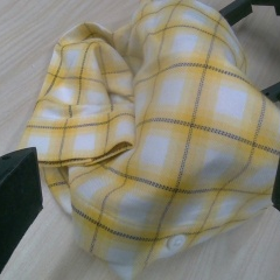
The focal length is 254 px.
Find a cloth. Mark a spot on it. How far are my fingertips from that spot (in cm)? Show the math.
Where the fingertips would meet: pixel (153, 156), depth ≈ 11.4 cm
Cloth: pixel (159, 133), depth ≈ 11.7 cm
Forward = object depth - fingertip depth = 11.7 - 11.4 = 0.3 cm
Right of the fingertips ≈ 0.3 cm
Down from the fingertips ≈ -1.1 cm
Total distance = √(forward² + right² + down²) = √(0.3² + 0.3² + (-1.1)²) = 1.2 cm
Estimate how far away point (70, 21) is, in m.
0.245
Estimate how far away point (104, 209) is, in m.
0.121
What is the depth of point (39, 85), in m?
0.206
